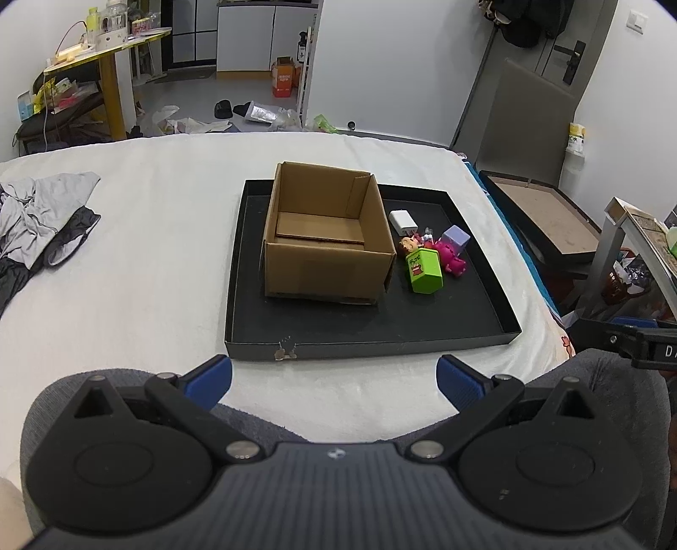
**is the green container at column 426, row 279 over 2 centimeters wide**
yes

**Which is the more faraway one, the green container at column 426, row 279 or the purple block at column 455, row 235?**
The purple block, by depth.

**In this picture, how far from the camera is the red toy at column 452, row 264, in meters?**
0.49 meters or so.

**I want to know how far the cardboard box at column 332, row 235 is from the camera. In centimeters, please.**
Its depth is about 50 centimeters.

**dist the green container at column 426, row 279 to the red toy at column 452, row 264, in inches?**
~3 inches

